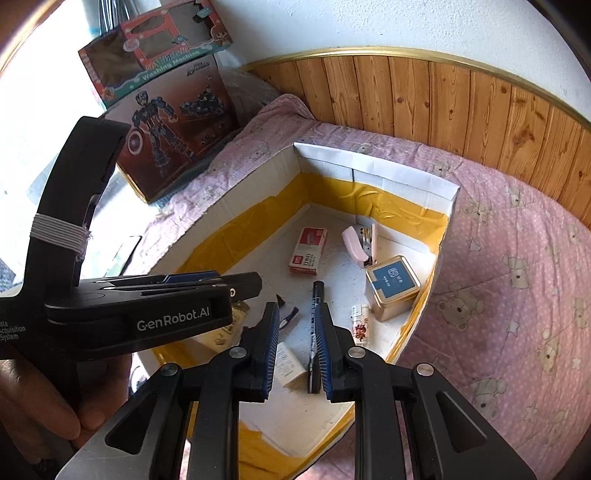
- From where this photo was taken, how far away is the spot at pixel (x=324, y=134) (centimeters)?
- The depth is 54.7 cm.
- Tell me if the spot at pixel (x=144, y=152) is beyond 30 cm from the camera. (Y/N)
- Y
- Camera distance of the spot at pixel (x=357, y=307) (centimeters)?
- Approximately 24.5 cm.
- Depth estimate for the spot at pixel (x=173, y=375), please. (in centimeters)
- I'd estimate 6.3 cm.
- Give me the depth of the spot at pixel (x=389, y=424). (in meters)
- I'd estimate 0.045 m.
